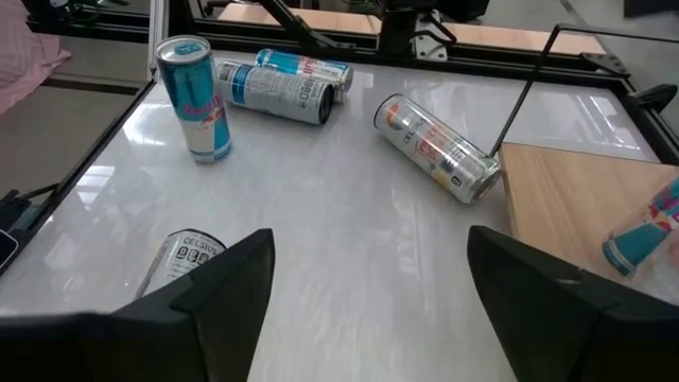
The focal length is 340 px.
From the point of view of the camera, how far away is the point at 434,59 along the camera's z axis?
55.8 cm

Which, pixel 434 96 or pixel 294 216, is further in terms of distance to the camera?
pixel 434 96

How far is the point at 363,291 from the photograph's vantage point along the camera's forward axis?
12.63 inches

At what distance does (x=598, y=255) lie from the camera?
30.3 cm

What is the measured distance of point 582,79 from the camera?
554 millimetres

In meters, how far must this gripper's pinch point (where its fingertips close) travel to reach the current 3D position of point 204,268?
0.052

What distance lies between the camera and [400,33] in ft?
1.793

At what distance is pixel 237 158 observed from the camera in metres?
0.426

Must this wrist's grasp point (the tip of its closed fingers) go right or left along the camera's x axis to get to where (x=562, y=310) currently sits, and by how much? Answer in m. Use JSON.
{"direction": "right", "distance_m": 0.034}

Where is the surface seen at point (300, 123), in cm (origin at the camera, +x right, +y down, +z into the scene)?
(-5.1, -8.9, 47.2)

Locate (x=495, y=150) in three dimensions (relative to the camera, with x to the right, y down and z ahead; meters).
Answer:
(0.184, -0.045, 0.399)

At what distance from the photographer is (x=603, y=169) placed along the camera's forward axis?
0.372 meters

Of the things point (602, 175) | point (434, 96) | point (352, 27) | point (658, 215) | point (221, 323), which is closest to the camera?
point (221, 323)

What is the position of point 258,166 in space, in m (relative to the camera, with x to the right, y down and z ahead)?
(-0.097, -0.027, 0.420)

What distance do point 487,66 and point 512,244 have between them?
0.558 m

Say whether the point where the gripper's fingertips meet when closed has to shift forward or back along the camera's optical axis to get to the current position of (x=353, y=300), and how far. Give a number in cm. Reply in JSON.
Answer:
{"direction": "forward", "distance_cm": 20.6}

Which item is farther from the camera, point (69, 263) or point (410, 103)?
point (410, 103)

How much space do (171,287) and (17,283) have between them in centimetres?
36.5

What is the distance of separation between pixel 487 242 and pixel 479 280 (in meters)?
0.013

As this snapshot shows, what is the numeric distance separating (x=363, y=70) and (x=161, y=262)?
0.428 m

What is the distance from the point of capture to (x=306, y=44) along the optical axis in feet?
1.885

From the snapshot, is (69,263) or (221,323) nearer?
(221,323)

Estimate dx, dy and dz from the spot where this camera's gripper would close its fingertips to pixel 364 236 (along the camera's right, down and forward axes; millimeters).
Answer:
(17, 31, 251)

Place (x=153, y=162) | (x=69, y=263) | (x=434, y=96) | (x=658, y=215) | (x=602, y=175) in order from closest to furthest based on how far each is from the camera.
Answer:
(x=658, y=215) → (x=69, y=263) → (x=602, y=175) → (x=153, y=162) → (x=434, y=96)

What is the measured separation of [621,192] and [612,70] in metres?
0.322

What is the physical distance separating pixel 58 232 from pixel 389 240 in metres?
0.341

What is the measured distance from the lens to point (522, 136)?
18.59 inches
